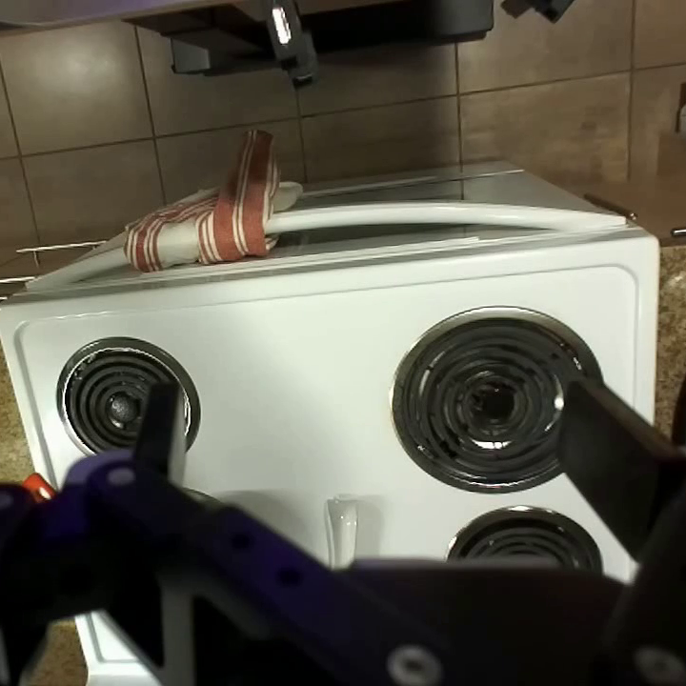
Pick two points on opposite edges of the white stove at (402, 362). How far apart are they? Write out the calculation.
True size ≈ 74.6 cm
Edge pixels: (3, 342), (653, 375)
Size in pixels = √((653 − 3)² + (375 − 342)²) = 651 px
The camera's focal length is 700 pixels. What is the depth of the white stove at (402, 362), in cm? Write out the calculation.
Depth = focal length × true size / size in pixels = 700 × 74.6 / 651 = 80.2 cm
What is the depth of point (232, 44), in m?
1.19
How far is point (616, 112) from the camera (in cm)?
147.1
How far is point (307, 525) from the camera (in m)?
0.89
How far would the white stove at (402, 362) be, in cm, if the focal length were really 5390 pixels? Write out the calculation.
Depth = focal length × true size / size in pixels = 5390 × 74.6 / 651 = 617.7 cm
